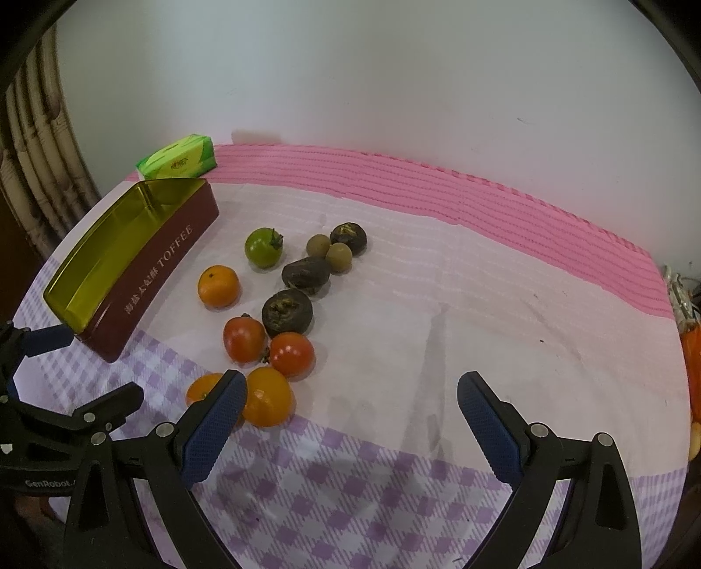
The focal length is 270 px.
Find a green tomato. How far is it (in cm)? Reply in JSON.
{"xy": [263, 244], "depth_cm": 23.3}
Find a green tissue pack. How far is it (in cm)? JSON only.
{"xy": [188, 156], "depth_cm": 34.3}
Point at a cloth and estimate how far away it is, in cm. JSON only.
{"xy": [473, 273], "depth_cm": 25.1}
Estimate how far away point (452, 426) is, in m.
0.166
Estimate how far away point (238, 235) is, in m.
0.282
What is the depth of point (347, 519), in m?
0.128
